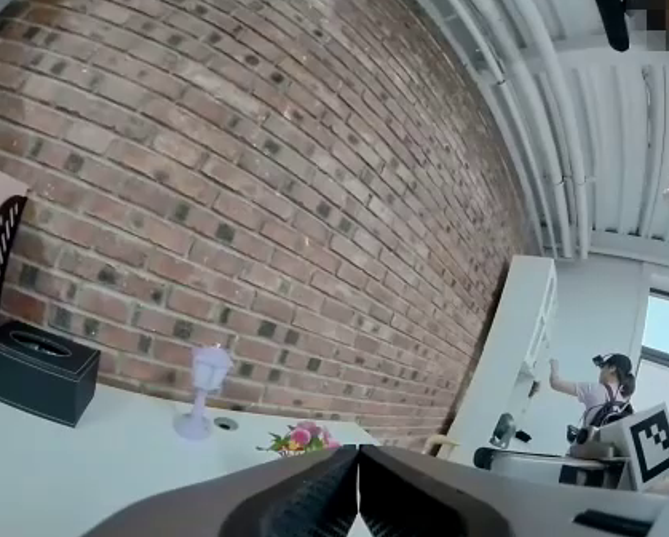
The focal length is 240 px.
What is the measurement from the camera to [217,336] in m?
0.532

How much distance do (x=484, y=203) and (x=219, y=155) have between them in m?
1.271

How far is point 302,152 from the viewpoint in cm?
63.2

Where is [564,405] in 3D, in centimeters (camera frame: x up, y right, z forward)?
(-98.7, 183.0, 120.8)

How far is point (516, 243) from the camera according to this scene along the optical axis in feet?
5.095

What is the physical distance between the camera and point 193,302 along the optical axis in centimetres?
50.4

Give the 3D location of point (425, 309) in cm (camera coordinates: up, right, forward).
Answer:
(-16.4, 38.5, 96.2)

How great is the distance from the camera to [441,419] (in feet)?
3.795

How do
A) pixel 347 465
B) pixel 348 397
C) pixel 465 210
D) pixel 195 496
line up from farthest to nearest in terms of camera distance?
pixel 465 210 > pixel 348 397 > pixel 347 465 > pixel 195 496

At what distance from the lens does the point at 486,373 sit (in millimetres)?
1138

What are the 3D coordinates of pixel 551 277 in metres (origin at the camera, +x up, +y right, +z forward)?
(0.011, 1.341, 1.179)

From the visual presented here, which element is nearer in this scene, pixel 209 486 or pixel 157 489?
pixel 209 486

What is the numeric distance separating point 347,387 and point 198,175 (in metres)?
0.748

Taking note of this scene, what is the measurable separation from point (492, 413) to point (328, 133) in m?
1.489

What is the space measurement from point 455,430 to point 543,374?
1.108m

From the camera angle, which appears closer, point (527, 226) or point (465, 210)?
point (465, 210)

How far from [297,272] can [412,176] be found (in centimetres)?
56.6

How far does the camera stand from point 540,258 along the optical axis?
1223mm

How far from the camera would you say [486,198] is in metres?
1.210

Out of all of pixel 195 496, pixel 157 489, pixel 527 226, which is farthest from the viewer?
pixel 527 226

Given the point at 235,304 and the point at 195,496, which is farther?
the point at 235,304

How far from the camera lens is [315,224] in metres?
0.664

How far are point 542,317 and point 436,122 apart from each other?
1.236 meters
